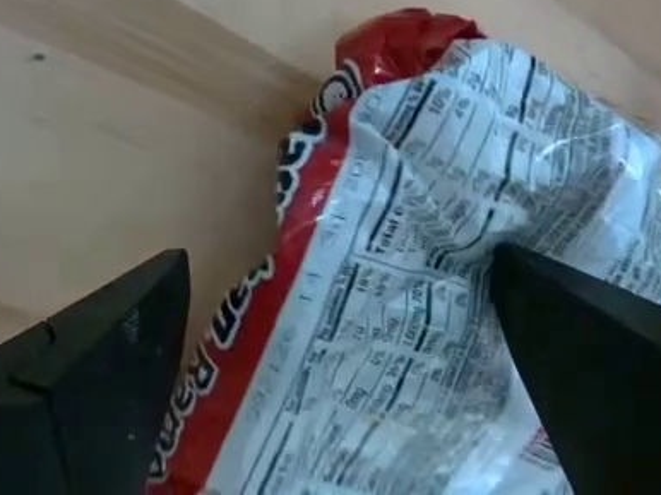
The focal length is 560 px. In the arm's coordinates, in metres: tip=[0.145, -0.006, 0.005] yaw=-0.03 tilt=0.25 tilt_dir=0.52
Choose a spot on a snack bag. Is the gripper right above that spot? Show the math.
Snack bag: pixel (350, 393)
Where the gripper would land: (354, 276)
Offset right in the picture ≈ -0.003 m
Offset up in the picture ≈ -0.019 m
Picture right, in the arm's axes = (cos(yaw), sin(yaw)) = (cos(-0.03), sin(-0.03)) = (1.000, -0.030)
Picture up, in the arm's axes = (-sin(yaw), cos(yaw)) = (0.030, 1.000)
Move = offset right × picture right + offset up × picture up = -0.003 × (1.000, -0.030) + (-0.019) × (0.030, 1.000) = (-0.004, -0.019) m
New position = tip + move = (0.145, -0.006) + (-0.004, -0.019) = (0.141, -0.025) m
Distance to move = √((-0.004)² + (-0.019)²) = 0.019 m
Lined up (within 0.02 m)? 0.019 < 0.02, so yes
